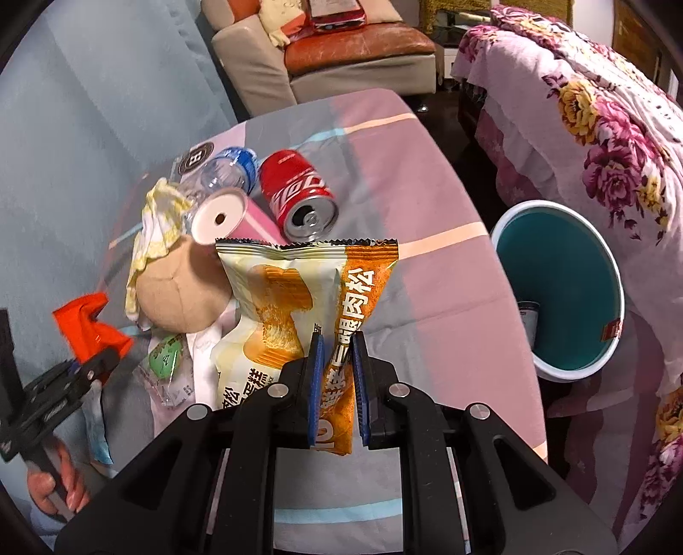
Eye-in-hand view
<question>please estimate depth for the orange packet at (x=299, y=299)</question>
<answer>~13.7 cm.</answer>
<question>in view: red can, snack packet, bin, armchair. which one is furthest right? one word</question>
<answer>Bin</answer>
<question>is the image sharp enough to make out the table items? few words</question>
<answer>yes, fairly sharp and well lit</answer>
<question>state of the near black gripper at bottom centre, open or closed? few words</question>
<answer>nearly closed, small gap</answer>
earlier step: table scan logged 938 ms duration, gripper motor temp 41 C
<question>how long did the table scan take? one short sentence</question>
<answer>The table scan took 938 ms.</answer>
